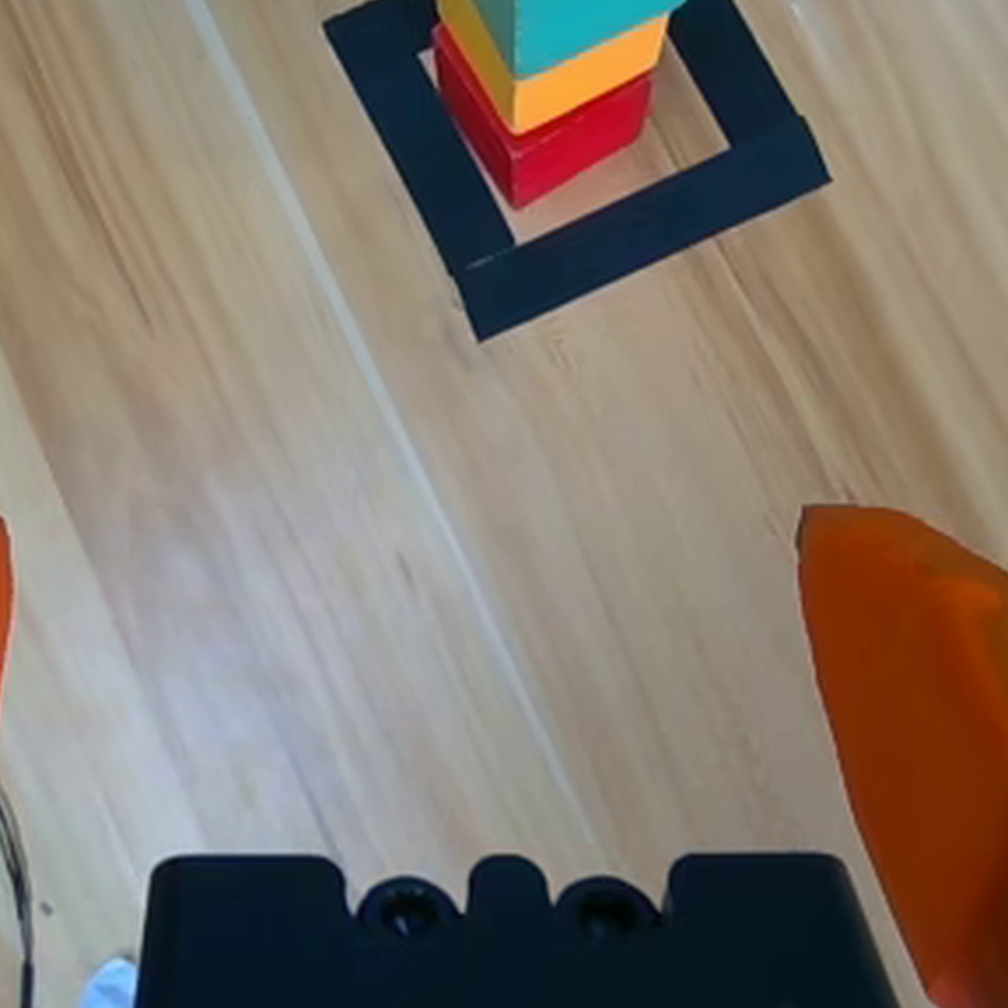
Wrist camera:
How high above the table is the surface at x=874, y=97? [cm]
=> Its height is 0.0 centimeters.
